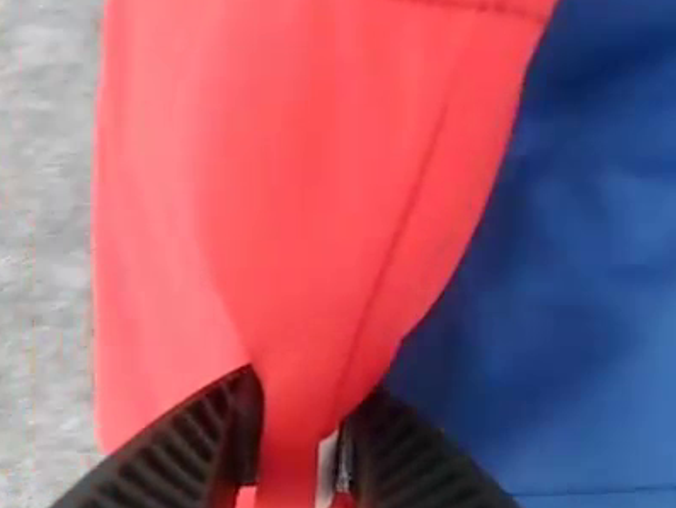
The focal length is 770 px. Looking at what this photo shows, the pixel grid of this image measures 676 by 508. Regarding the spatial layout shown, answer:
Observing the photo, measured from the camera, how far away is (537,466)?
7.41 inches

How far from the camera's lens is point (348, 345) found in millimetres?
119

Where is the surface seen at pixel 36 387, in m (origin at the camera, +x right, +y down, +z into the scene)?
(-0.095, 0.042, 0.244)

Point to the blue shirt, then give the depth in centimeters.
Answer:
[675,196], 17.8 centimeters

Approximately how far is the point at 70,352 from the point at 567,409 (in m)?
0.150

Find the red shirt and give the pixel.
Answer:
[300,128]

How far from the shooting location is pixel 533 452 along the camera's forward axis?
0.188 meters

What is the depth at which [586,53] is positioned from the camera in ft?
0.586

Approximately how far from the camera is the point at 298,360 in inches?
4.81

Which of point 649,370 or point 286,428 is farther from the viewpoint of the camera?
point 649,370

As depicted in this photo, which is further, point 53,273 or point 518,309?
point 53,273

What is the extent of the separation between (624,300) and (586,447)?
37 mm

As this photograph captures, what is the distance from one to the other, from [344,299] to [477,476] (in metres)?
0.032

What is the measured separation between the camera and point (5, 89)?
0.751 ft

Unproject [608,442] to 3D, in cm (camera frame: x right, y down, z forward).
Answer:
(6.6, 4.6, 18.5)

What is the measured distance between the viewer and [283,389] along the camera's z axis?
4.86 inches

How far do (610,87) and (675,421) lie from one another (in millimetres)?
81

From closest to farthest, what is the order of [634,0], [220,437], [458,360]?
[220,437]
[634,0]
[458,360]

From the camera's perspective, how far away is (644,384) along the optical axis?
0.600 ft
